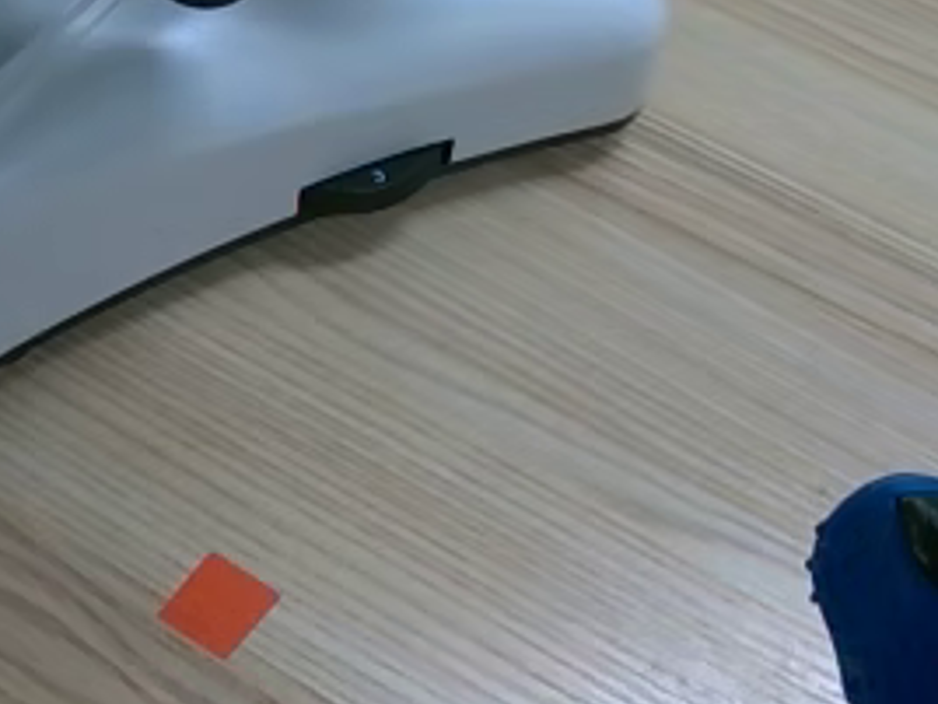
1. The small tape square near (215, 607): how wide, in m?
0.019 metres
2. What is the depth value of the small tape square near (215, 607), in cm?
29.9 centimetres
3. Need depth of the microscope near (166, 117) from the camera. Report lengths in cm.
29.2 centimetres
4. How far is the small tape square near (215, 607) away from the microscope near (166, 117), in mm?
106 millimetres
